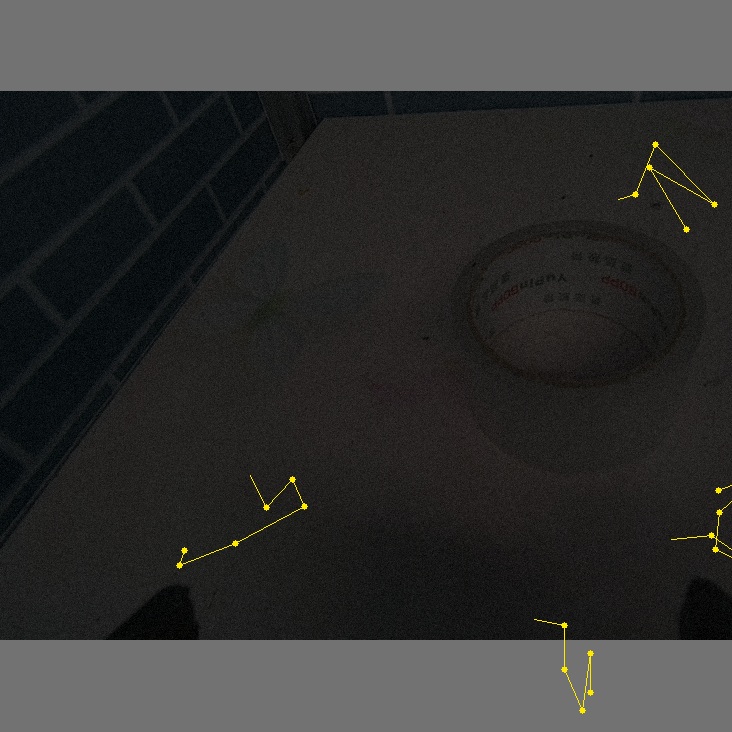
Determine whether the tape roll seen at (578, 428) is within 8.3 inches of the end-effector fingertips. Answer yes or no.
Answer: Yes.
